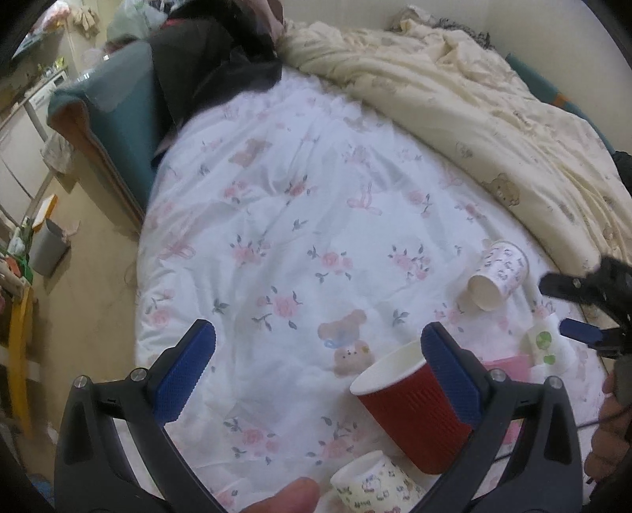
How far are the cream blanket located at <494, 98> and the red ribbed paper cup located at <410, 410> from each other? Use cm. Reply in plain English.
Roughly 76.7 cm in a straight line.
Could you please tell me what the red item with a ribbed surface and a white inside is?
It is a red ribbed paper cup.
I want to know how far the spot at <320, 401> is from the camera. Use cm. Reply in plain English.
About 19.6 cm from the camera.
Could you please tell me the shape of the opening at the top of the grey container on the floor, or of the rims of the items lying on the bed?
Round or oval
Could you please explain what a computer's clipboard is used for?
It temporarily holds copied or cut content so that it can be pasted elsewhere.
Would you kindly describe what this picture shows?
Two gripper devices with blue pads are held over a bed with a floral and teddy bear sheet, where several patterned and coloured cups lie beside a bunched cream blanket.
